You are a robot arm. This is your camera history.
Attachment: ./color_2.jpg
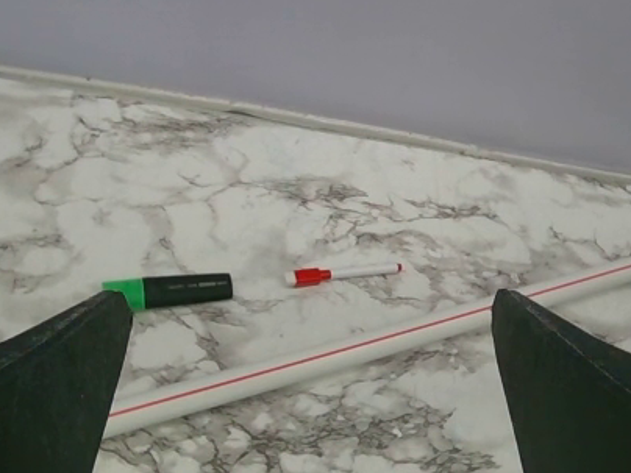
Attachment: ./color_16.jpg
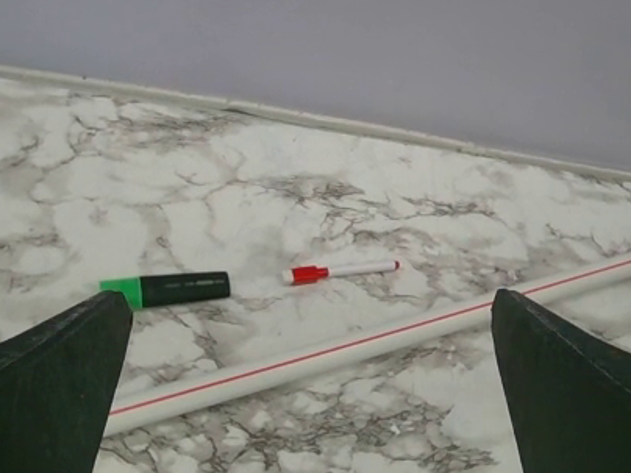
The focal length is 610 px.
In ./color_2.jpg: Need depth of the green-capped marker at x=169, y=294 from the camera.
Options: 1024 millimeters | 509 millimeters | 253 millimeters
509 millimeters
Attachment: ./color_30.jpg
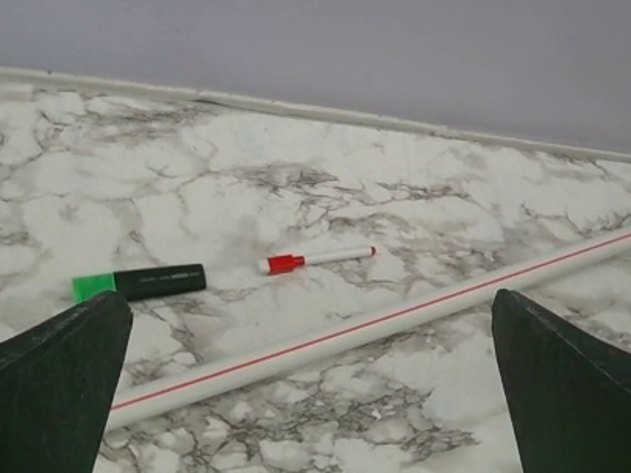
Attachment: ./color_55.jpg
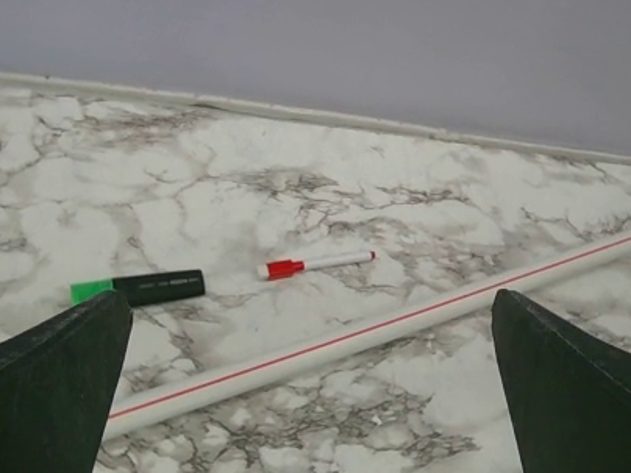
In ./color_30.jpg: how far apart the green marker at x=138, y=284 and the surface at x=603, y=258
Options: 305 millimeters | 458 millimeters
458 millimeters
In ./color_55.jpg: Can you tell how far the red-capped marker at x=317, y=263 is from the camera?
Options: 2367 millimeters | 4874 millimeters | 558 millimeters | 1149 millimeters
558 millimeters
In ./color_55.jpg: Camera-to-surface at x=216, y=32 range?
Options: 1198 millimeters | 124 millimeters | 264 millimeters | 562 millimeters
562 millimeters
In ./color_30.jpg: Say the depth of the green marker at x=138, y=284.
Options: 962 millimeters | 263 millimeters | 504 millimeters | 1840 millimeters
504 millimeters
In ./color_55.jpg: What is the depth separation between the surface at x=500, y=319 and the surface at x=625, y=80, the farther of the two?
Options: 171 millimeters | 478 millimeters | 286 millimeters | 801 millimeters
478 millimeters
